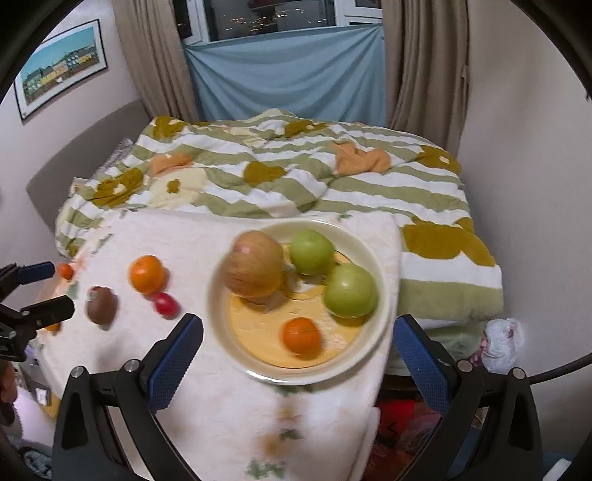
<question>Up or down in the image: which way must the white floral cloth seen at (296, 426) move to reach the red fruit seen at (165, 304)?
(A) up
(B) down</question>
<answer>A</answer>
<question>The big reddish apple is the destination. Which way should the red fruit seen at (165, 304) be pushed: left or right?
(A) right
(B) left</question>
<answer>A</answer>
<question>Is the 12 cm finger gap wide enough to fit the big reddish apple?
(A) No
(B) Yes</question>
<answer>B</answer>
